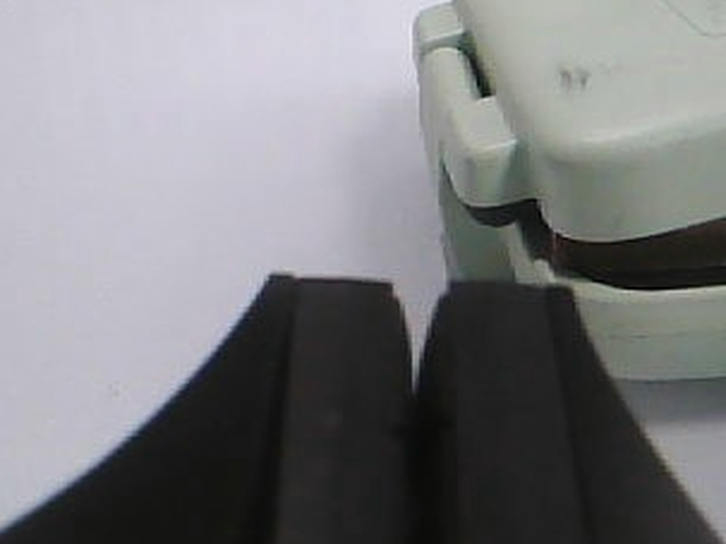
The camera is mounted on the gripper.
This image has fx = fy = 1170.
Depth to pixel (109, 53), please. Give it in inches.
28.5 inches.
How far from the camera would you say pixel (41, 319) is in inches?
18.8 inches.
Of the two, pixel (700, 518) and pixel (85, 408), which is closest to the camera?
Pixel (700, 518).
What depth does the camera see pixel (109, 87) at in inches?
26.6 inches.
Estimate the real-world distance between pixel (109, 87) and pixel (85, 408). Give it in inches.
11.6 inches.
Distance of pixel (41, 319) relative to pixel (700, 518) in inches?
16.6 inches.
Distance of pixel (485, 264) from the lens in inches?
17.1 inches.
